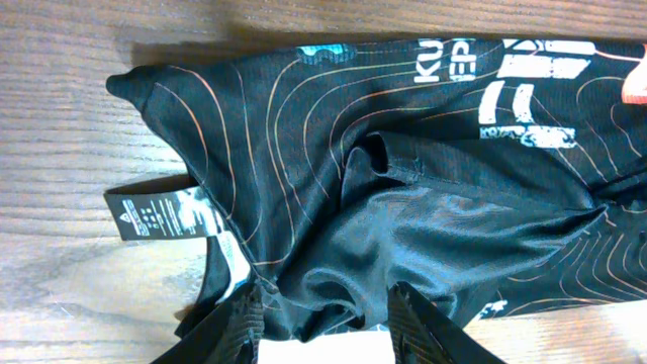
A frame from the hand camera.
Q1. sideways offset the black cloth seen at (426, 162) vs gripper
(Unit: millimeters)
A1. right by 46 mm

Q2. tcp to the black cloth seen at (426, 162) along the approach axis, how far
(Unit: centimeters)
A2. about 6.7 cm

